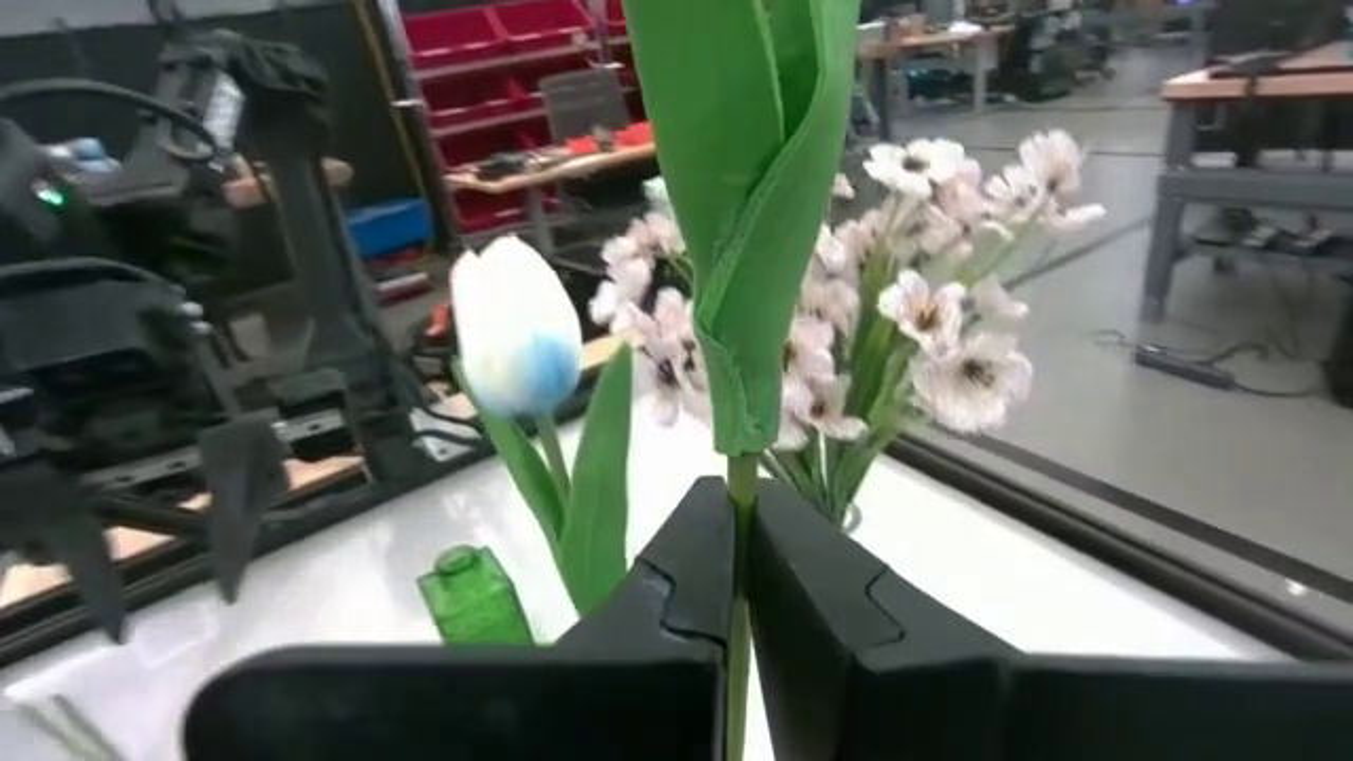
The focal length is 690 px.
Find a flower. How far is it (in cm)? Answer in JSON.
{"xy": [519, 330], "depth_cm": 17.2}
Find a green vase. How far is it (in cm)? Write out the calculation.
Pixel: (468, 588)
Edges: (434, 616), (515, 587)
Apparent span = √((515 - 434)² + (616 - 587)²) = 86 px
Physical span ≈ 5.1 cm
Distance = focal length · physical span / apparent span = 690 · 5.1 / 86 = 40.9 cm
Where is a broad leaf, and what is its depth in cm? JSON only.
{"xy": [599, 499], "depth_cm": 17.5}
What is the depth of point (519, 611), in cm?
44.4
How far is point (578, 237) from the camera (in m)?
3.467
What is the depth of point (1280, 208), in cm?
227.9
